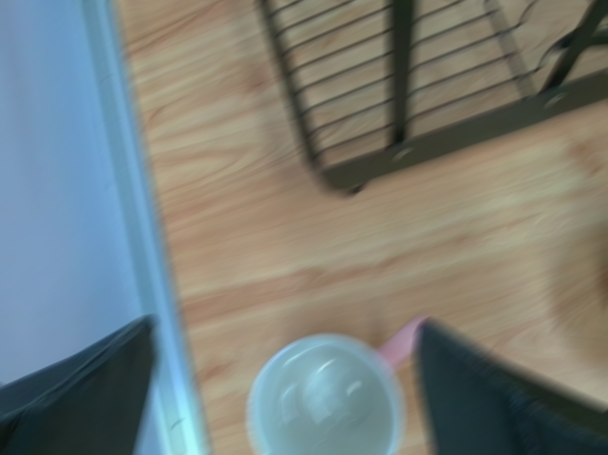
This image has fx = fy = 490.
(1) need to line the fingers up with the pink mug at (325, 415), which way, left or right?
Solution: right
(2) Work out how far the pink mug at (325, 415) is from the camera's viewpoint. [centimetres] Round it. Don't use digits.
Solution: thirty-five centimetres
